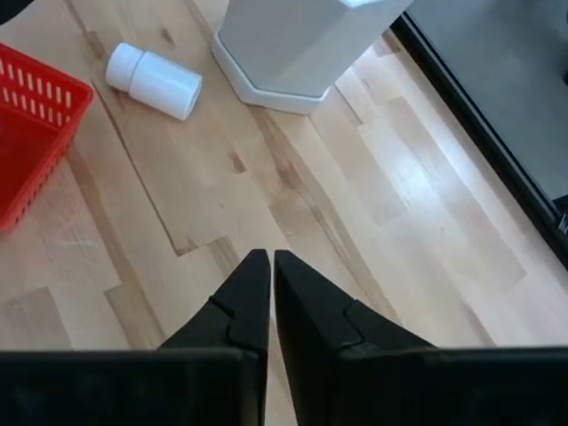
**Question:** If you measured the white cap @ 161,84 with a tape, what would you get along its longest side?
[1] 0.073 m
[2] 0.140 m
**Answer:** 1

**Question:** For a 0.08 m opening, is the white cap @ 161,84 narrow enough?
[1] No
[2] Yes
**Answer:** 2

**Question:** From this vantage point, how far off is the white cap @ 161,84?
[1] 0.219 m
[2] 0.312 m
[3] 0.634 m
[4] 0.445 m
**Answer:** 2

